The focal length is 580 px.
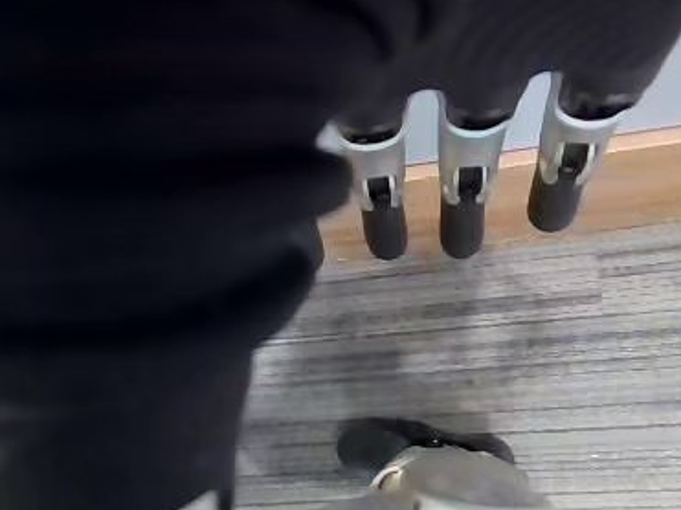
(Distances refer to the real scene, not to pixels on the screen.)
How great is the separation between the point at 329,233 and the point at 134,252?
0.523 metres

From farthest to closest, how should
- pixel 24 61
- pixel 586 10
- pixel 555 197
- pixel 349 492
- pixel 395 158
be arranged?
pixel 349 492
pixel 555 197
pixel 395 158
pixel 586 10
pixel 24 61

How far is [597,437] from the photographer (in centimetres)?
54.3

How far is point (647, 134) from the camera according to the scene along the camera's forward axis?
40.3 cm

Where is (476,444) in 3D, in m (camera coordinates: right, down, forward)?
(0.134, 0.188, 0.553)

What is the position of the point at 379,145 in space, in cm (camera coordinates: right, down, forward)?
(0.9, -2.4, 13.2)

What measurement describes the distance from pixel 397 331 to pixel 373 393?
0.070 metres

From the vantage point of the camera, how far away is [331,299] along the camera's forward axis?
62.4 cm

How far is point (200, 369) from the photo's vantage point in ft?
0.215

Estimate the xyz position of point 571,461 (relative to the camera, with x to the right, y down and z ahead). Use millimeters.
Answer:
(226, 202, 543)

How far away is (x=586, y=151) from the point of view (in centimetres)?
14.6

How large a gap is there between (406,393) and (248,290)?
21.48 inches

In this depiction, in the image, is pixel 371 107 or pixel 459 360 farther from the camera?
pixel 459 360

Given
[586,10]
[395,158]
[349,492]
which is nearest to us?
[586,10]

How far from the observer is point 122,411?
0.063 meters

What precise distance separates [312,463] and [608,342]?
1.060 feet

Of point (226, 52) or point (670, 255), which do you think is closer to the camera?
point (226, 52)

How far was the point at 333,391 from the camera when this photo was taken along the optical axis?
1.959 feet

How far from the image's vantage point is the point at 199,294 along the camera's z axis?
0.208ft

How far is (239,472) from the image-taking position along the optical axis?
59.1 cm

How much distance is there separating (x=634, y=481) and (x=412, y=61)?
57.5 centimetres

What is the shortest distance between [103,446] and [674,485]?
23.73 inches

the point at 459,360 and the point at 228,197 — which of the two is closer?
the point at 228,197
